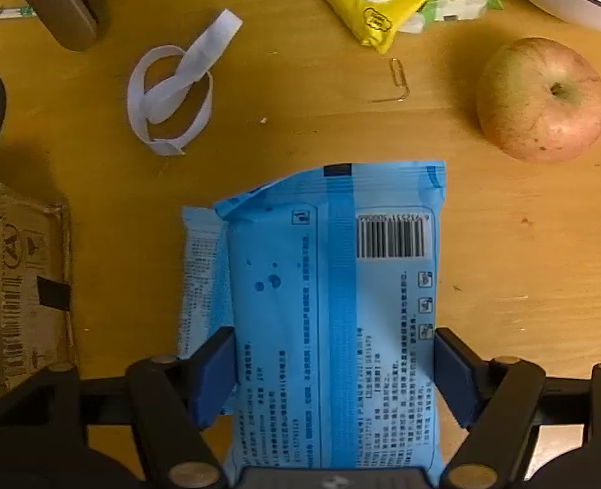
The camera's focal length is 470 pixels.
camera-to-apple at [541, 100] distance (inches): 8.6
straight-line distance point [191, 316] to the paper clip at [397, 81] (inches): 7.8
lens-to-paper clip at [397, 81] distance (inches): 11.6
lens-to-white strap at [175, 94] distance (inches): 11.5
the white strap at [175, 94] to the apple at [541, 100] straight line (inches): 8.8
the round wooden table at [309, 113] depth (from camera) (inches): 11.8
more distant of point [322, 320] / point [191, 316]: point [191, 316]
point [374, 355] camera distance (inches): 4.9
